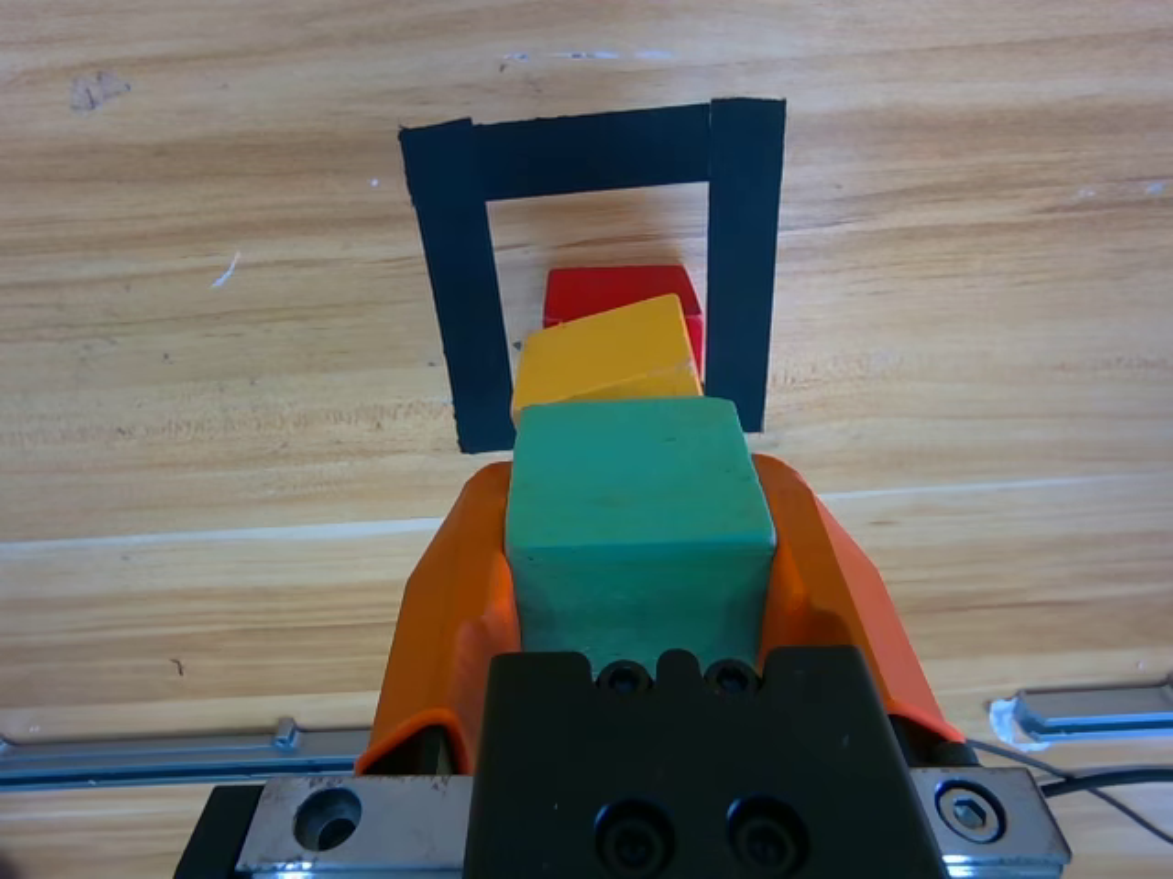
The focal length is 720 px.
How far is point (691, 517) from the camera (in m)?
0.110
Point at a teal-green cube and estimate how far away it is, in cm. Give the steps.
Location: (636, 520)
Opposite edges: (506, 541), (773, 531)
Size in pixels = sqrt((773 - 506)^2 + (541 - 531)^2) = 267 px
Real size: about 4.0 cm
Distance = focal length * real size / size in pixels = 720 * 4.0 / 267 = 10.8 cm
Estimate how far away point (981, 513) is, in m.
0.260
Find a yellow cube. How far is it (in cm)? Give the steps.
Location: (625, 352)
Opposite edges: (518, 367), (687, 344)
Size in pixels = sqrt((687 - 518)^2 + (367 - 344)^2) = 171 px
Real size: about 3.8 cm
Distance = focal length * real size / size in pixels = 720 * 3.8 / 171 = 16.0 cm
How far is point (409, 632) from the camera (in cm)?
9.7
